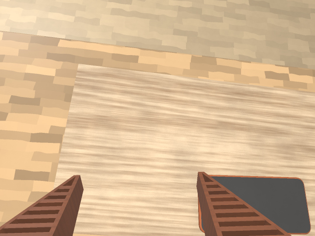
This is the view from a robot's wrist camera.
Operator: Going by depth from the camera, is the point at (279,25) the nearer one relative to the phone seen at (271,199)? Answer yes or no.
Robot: No.
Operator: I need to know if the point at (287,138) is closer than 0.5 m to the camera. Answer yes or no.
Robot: Yes.
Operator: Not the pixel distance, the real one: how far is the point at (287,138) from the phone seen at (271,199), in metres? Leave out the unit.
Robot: 0.099
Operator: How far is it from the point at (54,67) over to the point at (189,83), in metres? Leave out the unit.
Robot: 0.207
